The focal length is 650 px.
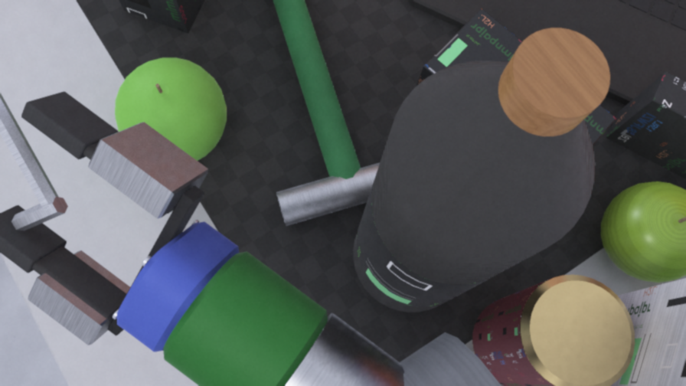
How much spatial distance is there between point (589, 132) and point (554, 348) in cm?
16.5

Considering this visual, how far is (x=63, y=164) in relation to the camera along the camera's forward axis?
0.502 metres

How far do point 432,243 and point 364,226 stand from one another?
0.121m

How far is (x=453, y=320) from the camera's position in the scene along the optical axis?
0.484m

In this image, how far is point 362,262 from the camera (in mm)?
438

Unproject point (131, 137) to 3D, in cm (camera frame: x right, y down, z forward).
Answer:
(-9.1, -2.4, 27.8)

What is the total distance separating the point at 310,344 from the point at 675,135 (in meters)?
0.347

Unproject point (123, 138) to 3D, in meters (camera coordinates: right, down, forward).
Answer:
(-0.093, -0.023, 0.275)

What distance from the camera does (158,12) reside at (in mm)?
520

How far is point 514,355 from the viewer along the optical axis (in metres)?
0.386

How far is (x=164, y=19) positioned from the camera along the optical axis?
527mm

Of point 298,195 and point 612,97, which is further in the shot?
point 612,97

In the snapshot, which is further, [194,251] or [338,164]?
[338,164]

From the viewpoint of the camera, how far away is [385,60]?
539 mm

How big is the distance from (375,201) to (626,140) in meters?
0.289

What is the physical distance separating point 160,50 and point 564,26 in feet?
1.104

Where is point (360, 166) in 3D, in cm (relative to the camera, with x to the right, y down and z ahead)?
(1.4, -2.1, 51.3)

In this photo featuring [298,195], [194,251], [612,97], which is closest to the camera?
[194,251]

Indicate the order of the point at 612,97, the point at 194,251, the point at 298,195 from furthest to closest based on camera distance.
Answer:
the point at 612,97
the point at 298,195
the point at 194,251

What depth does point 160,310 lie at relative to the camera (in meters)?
0.271

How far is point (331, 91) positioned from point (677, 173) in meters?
0.286

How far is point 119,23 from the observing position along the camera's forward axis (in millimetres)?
537
